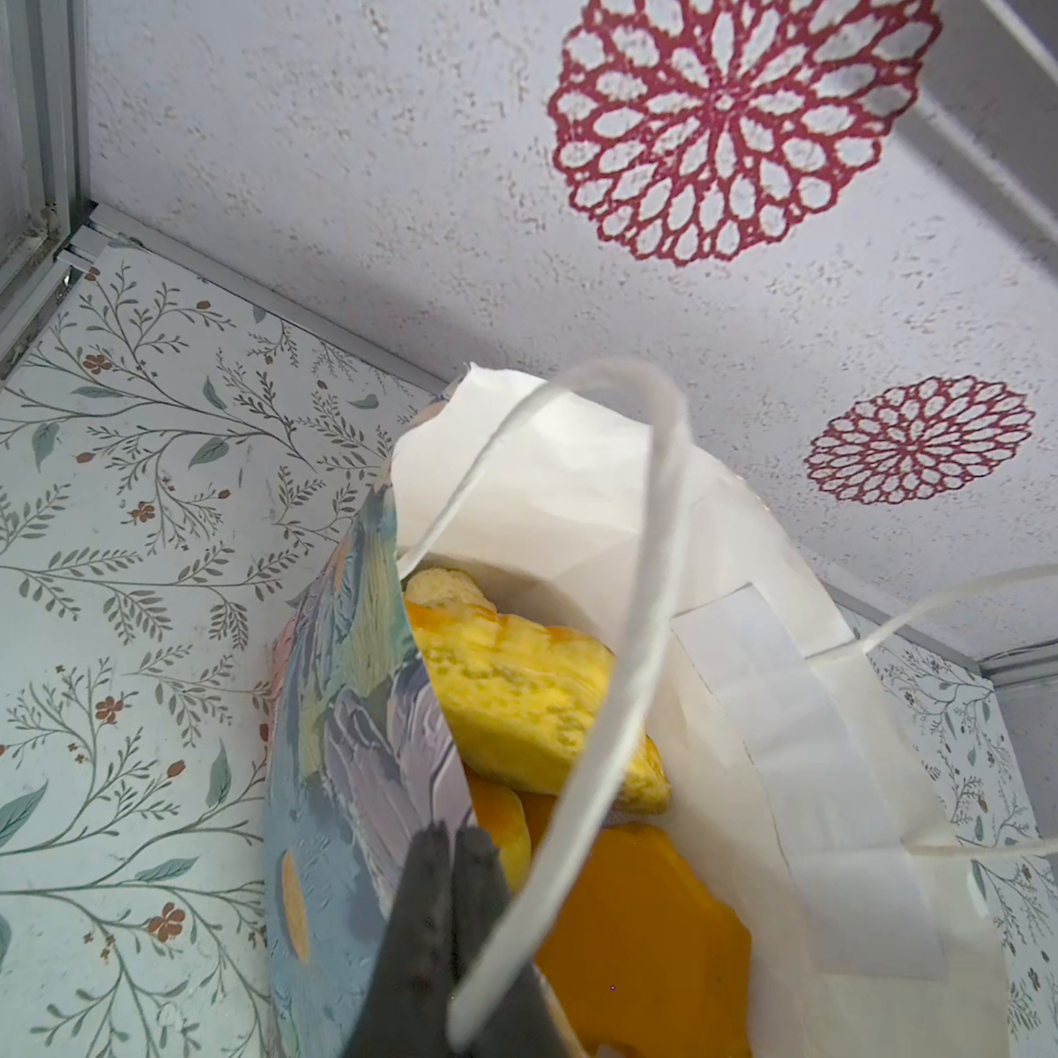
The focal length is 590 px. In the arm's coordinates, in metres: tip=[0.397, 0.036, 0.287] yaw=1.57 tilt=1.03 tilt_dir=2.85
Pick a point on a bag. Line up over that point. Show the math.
Bag: pixel (598, 523)
Going straight down, the gripper lands at: (217, 870)
Offset right in the image ≈ 0.099 m
Offset up in the image ≈ 0.112 m
Image right, in the arm's axes = (cos(yaw), sin(yaw)) = (cos(1.57), sin(1.57)) = (0.001, 1.000)
Image up, in the arm's axes = (-sin(yaw), cos(yaw)) = (-1.000, 0.001)
Move = offset right × image right + offset up × image up = 0.099 × (0.001, 1.000) + 0.112 × (-1.000, 0.001) = (-0.112, 0.099) m
Target = tip + move = (0.397, 0.036) + (-0.112, 0.099) = (0.285, 0.135) m
Distance to move = √((-0.112)² + 0.099²) = 0.149 m
Lined up before the move (within 0.02 m)? 0.149 ≥ 0.02, so no
